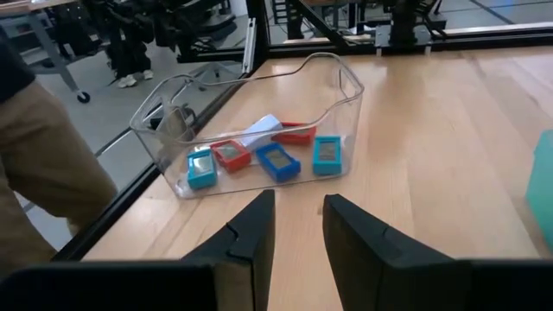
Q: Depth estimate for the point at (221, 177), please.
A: 36 centimeters
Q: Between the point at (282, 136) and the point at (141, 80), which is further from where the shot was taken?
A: The point at (141, 80)
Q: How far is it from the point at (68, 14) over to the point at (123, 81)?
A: 84 centimeters
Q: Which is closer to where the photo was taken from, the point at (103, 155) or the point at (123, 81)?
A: The point at (103, 155)
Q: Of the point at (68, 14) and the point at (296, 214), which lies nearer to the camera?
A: The point at (296, 214)
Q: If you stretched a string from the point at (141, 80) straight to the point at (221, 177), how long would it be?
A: 347 centimeters
